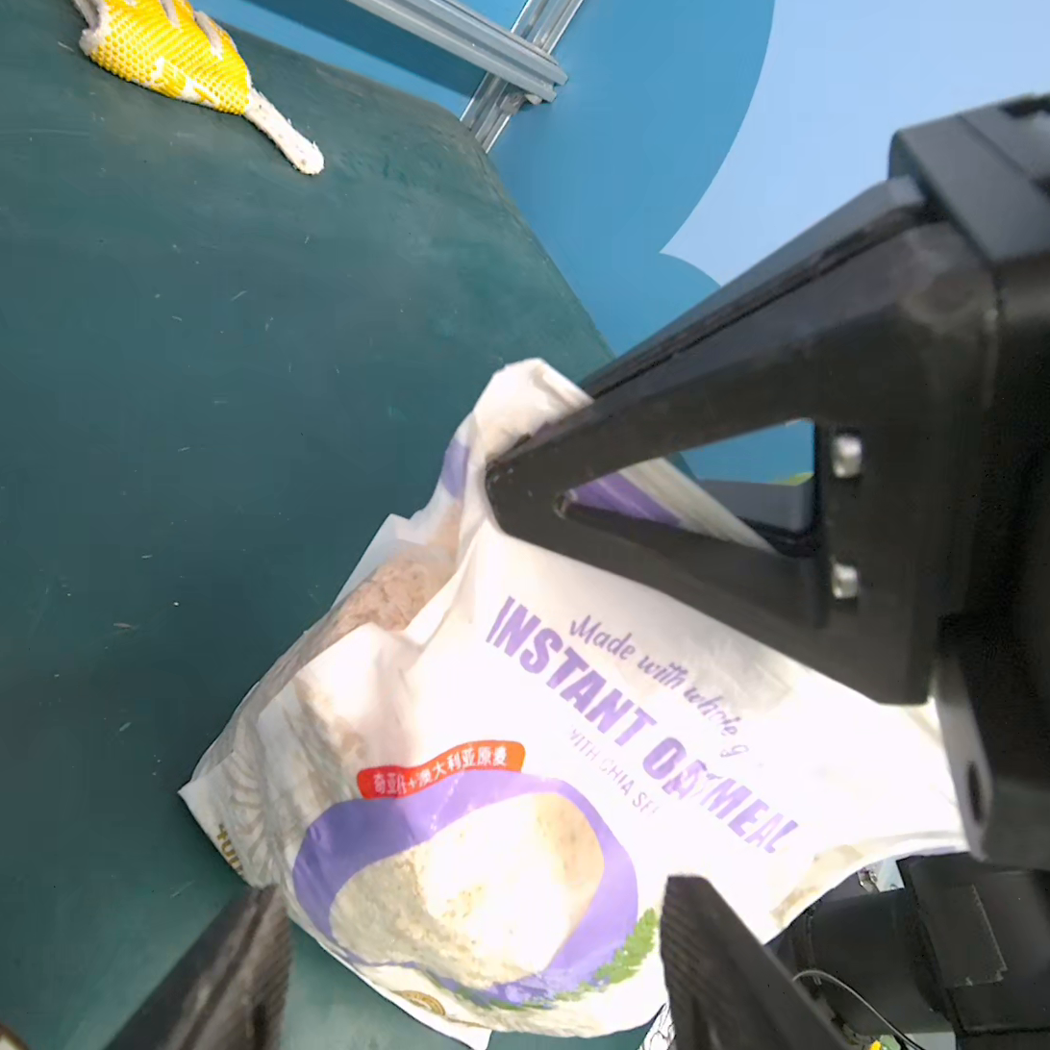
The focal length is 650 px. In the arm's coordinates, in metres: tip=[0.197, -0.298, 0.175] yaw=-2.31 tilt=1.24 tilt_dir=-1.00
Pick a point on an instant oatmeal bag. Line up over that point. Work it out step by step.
Instant oatmeal bag: at (566, 697)
Going straight down, the gripper lands at: (165, 989)
Offset right in the image ≈ 0.032 m
Offset up in the image ≈ 0.040 m
Image right, in the arm's axes = (cos(yaw), sin(yaw)) = (cos(-2.31), sin(-2.31)) = (-0.674, -0.739)
Image up, in the arm's axes = (-sin(yaw), cos(yaw)) = (0.739, -0.674)
Move = offset right × image right + offset up × image up = 0.032 × (-0.674, -0.739) + 0.040 × (0.739, -0.674) = (0.008, -0.051) m
New position = tip + move = (0.197, -0.298) + (0.008, -0.051) = (0.205, -0.349) m
Distance to move = √(0.008² + (-0.051)²) = 0.052 m
Lined up before moving (within 0.02 m)? 0.052 ≥ 0.02, so no
